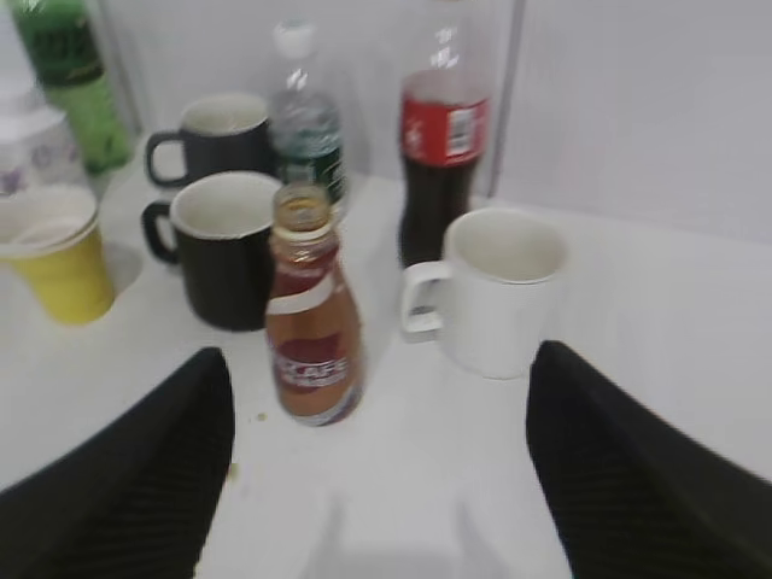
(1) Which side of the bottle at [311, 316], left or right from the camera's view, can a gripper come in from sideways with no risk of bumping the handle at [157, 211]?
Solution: right
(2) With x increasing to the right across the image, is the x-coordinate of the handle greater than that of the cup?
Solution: no
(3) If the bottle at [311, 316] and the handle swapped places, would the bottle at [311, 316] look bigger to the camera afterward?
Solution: no
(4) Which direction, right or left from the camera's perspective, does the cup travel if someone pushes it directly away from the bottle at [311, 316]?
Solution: right
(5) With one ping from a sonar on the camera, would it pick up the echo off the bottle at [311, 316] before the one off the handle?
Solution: yes
